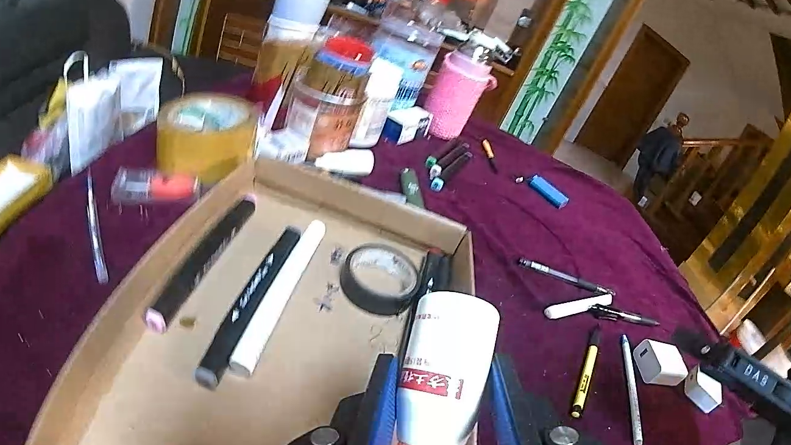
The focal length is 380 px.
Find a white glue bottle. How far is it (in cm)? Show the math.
Position in the image: (446, 361)
Endpoints: (396, 392), (477, 414)
Size in the image = √((477 - 396)² + (414 - 392)²) = 84 px
Real size ≈ 2.5 cm
Distance = focal length × real size / size in the image = 380 × 2.5 / 84 = 11.3 cm
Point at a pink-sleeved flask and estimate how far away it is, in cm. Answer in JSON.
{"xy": [461, 94], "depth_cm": 55.3}
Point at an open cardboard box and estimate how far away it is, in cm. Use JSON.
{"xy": [141, 404], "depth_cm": 14.5}
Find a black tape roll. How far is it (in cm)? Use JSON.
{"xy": [381, 278], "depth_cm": 29.2}
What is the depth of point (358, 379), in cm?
22.2
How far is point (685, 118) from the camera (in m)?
2.742
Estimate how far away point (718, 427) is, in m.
0.341
